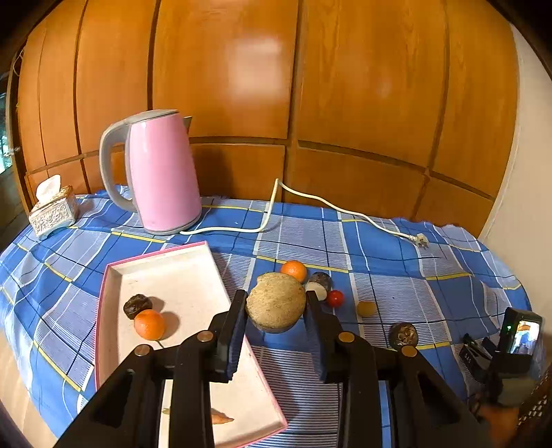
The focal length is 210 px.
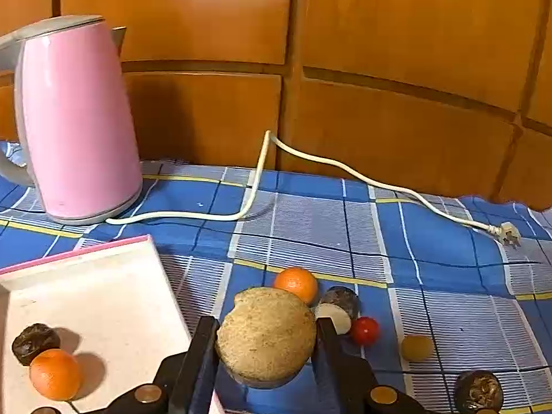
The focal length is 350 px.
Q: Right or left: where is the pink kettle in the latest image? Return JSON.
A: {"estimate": "left"}
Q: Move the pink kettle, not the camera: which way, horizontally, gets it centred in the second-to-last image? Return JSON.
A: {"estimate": "right"}
